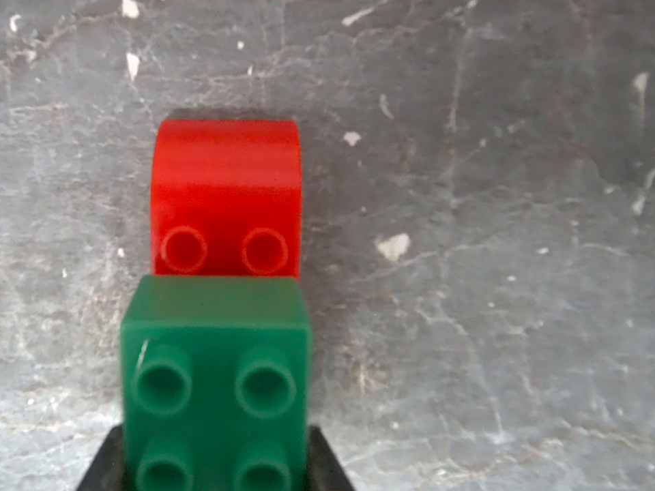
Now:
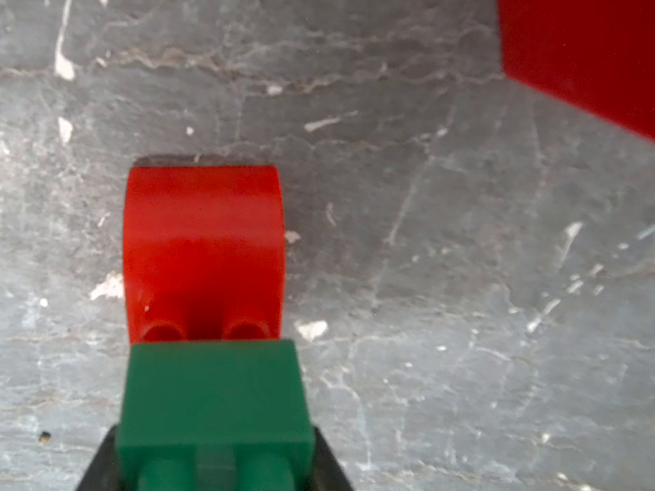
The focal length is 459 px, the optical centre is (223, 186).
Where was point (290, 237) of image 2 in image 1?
[351, 140]
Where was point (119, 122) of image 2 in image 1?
[178, 48]
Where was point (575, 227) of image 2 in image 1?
[642, 78]
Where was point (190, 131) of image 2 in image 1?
[241, 45]
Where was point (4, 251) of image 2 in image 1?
[83, 198]
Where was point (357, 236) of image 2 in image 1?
[416, 127]
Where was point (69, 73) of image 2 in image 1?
[134, 12]
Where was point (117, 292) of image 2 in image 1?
hidden
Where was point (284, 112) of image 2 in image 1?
[322, 12]
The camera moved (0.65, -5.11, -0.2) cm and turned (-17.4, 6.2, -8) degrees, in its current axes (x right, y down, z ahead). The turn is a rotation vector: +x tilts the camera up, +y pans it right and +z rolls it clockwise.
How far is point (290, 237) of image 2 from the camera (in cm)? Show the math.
In image 1: (351, 140)
Lens distortion: small
Without the rotation = (351, 140) rotated by (17.4, -6.2, 8) degrees = (321, 10)
Parallax in y = 10 - 237 = -227 px
Pixels from centre = 10 - 186 = -176 px
Depth = (focal length * move down - pixels from centre * move ahead) / parallax = (459 * (-5.11) - (-176) * (-0.2)) / (-227) = (-2345.49 - 35.2) / (-227) = -2380.69 / (-227) = 10.5 cm
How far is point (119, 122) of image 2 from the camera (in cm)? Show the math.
In image 1: (178, 48)
Lens distortion: small, but non-square pixels can throw off triangulation
Depth ≈ 9.5 cm
